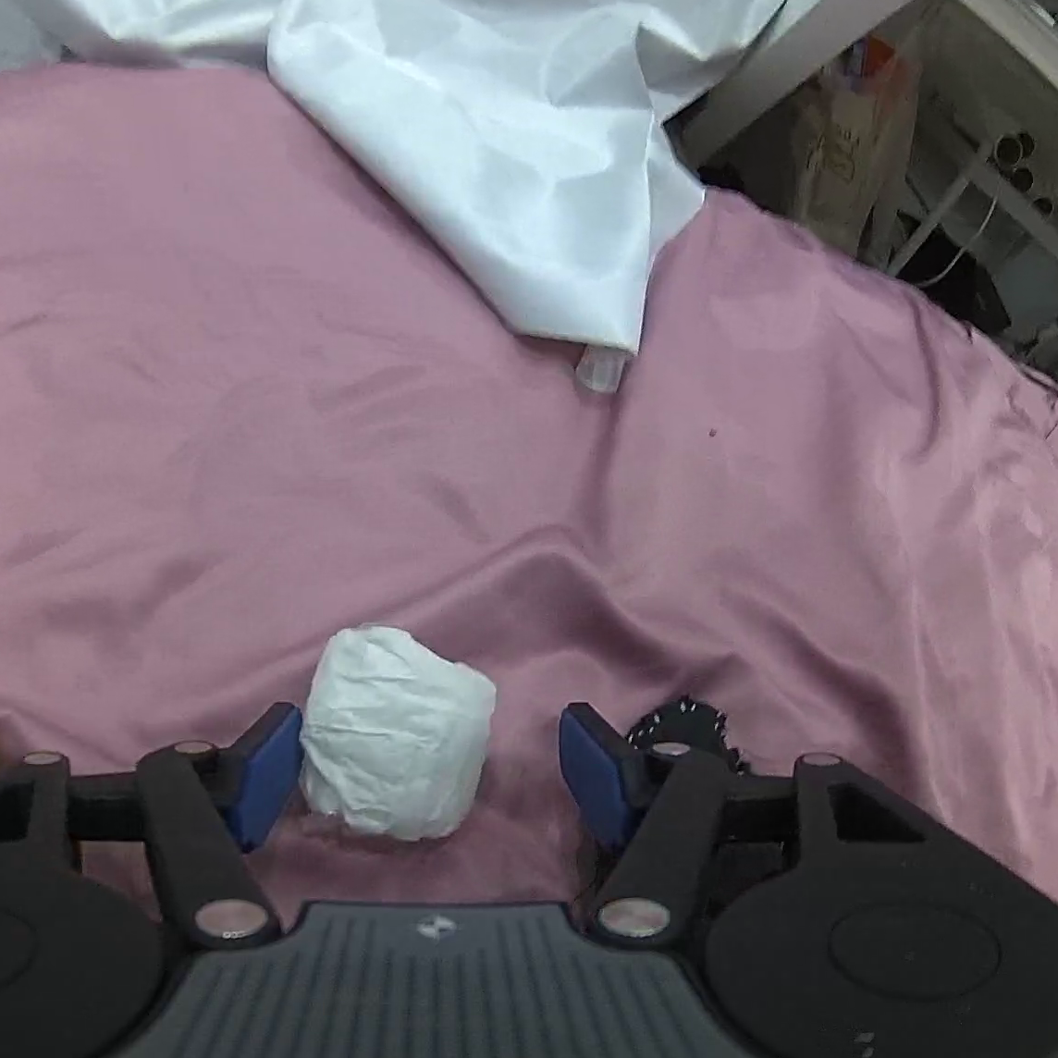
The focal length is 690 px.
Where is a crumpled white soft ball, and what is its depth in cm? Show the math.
Position in the image: (396, 736)
Opposite edges: (364, 836), (421, 644)
Size in pixels = sqrt((421 - 364)**2 + (836 - 644)**2) = 200 px
Real size ~ 4.4 cm
Distance = focal length * real size / size in pixels = 690 * 4.4 / 200 = 15.2 cm
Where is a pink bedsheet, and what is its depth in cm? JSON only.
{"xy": [165, 380], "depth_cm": 20.2}
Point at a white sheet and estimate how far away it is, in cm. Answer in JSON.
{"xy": [498, 112], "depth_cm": 32.0}
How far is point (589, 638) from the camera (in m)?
0.185
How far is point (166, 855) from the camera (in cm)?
7.0
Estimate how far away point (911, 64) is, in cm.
43.9
